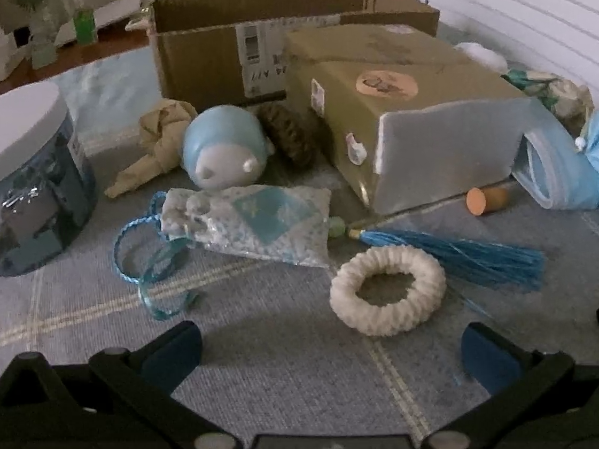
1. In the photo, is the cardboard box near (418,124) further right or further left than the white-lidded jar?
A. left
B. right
B
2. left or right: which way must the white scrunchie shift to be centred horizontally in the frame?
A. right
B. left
B
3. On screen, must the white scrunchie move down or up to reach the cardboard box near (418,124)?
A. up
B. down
A
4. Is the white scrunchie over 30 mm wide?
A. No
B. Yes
B
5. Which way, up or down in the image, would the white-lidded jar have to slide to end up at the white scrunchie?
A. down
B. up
A
